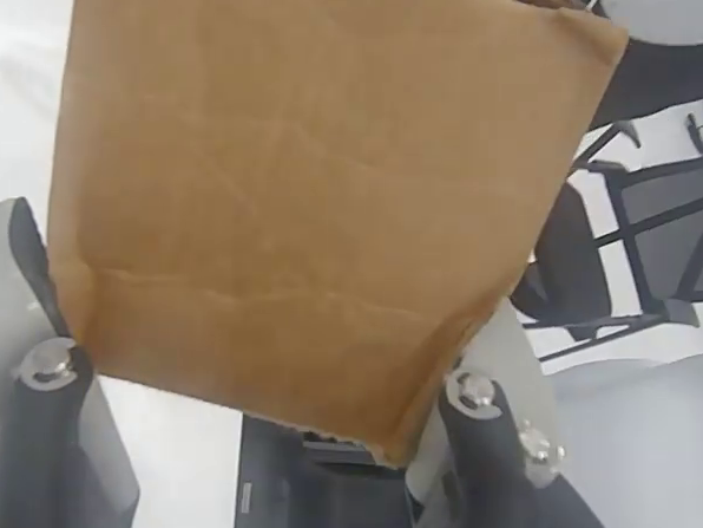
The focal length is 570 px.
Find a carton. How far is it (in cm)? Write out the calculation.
Pixel: (311, 162)
Opposite edges: (61, 89), (534, 242)
Size in pixels = √((534 - 61)² + (242 - 89)²) = 497 px
Physical size ≈ 7.7 cm
Distance from the camera = focal length × physical size / size in pixels = 570 × 7.7 / 497 = 8.8 cm
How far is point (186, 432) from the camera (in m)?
0.312
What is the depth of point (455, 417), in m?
0.085
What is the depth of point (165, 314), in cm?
9.6
